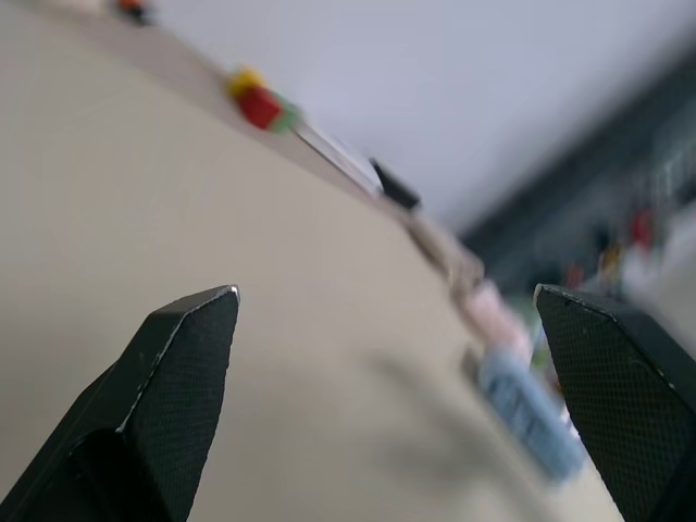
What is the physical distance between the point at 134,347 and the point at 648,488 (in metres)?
0.083

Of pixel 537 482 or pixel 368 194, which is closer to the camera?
pixel 537 482

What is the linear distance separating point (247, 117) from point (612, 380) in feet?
1.931

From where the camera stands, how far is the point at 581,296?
87mm

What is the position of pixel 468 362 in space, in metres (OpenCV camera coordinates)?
(0.143, 0.120, 0.507)

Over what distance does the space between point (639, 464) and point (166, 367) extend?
7.5cm

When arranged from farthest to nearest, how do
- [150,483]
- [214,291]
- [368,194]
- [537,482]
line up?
[368,194] → [537,482] → [214,291] → [150,483]

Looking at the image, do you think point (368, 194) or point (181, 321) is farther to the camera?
point (368, 194)

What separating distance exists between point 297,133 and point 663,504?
2.330ft

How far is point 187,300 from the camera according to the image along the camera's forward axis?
0.084 meters

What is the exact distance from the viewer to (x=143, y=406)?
0.059 metres

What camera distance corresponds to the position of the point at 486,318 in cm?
67.9

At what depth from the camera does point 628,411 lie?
69 mm

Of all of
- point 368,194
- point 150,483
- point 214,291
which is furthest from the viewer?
point 368,194

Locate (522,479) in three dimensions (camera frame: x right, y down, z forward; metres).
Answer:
(0.161, 0.200, 0.388)

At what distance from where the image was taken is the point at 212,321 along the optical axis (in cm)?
8.6

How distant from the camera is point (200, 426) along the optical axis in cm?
7.7

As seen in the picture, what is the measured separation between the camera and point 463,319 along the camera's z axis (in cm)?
63.9

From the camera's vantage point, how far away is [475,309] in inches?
26.93

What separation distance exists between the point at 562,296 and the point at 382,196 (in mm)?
787

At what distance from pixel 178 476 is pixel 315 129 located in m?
0.715

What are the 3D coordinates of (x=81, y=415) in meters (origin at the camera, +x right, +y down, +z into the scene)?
(-0.036, 0.021, 0.058)

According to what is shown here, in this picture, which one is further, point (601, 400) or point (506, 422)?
point (506, 422)
